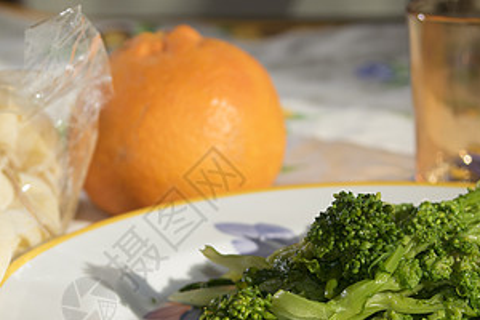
I'm about to grab the orange fruit seen at [184, 124]. How wide is it?
8.7 cm
camera to the orange fruit seen at [184, 124] distance pls
56.8 cm
